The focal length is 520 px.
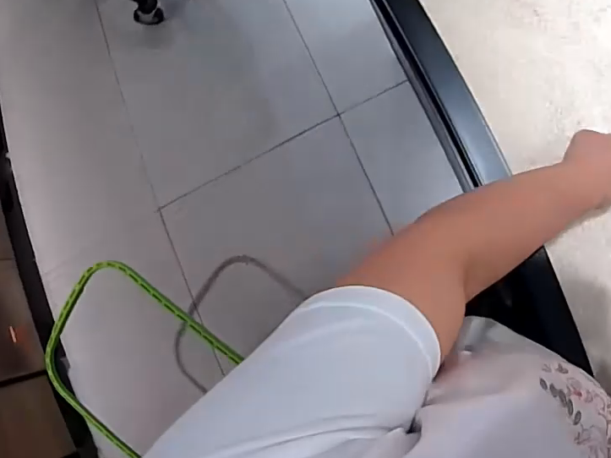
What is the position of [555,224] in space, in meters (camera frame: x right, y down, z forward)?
(0.198, -0.002, 0.382)

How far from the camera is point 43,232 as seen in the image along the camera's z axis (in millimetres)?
1642

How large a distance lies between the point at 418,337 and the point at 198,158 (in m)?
1.25

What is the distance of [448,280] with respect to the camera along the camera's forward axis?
30.5cm

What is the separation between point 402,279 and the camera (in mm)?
299

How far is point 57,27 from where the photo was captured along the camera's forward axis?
5.273 feet

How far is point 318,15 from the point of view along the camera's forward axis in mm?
1328

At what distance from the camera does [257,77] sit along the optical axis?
54.37 inches

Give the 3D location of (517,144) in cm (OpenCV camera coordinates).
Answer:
(24.1, -9.4, 55.5)

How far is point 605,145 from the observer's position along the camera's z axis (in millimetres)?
449

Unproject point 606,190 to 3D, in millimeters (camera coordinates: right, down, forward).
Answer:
(276, -32, 420)

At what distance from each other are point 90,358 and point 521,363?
1.63 metres

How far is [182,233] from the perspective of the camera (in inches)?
57.13

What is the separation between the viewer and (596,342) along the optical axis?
51.9 cm
